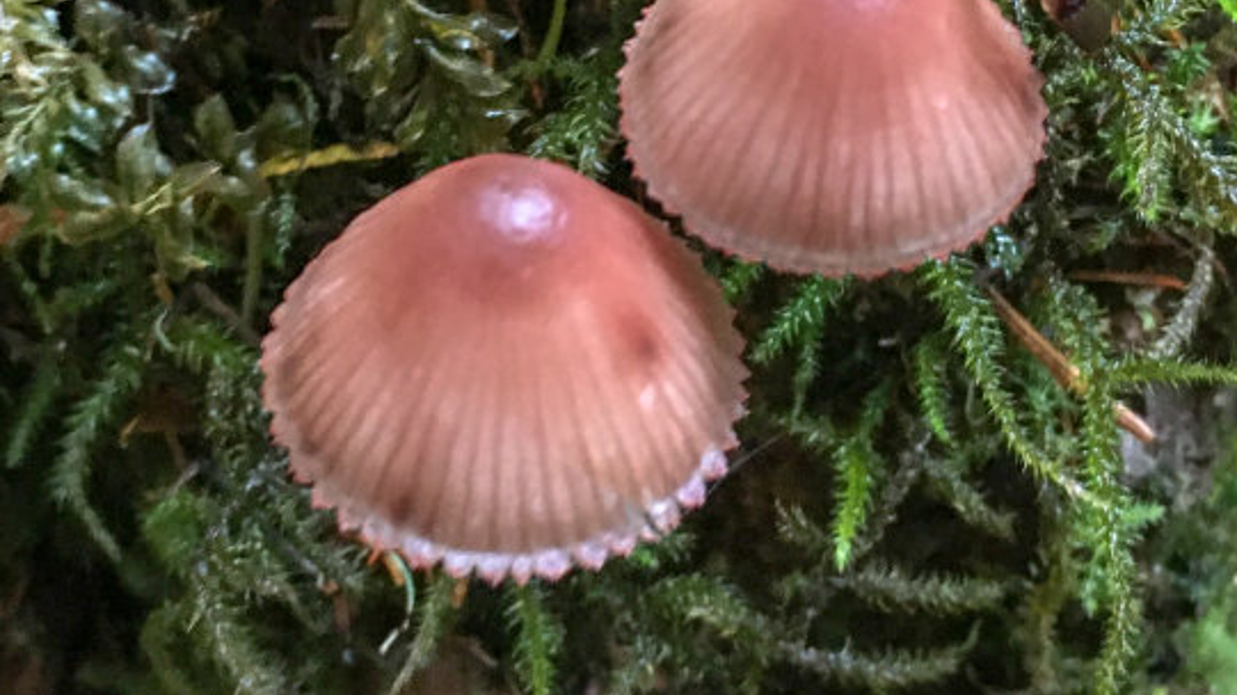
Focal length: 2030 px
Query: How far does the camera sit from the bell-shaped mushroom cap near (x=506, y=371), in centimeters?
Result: 12.6
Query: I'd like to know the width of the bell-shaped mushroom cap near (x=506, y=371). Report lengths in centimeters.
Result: 3.0
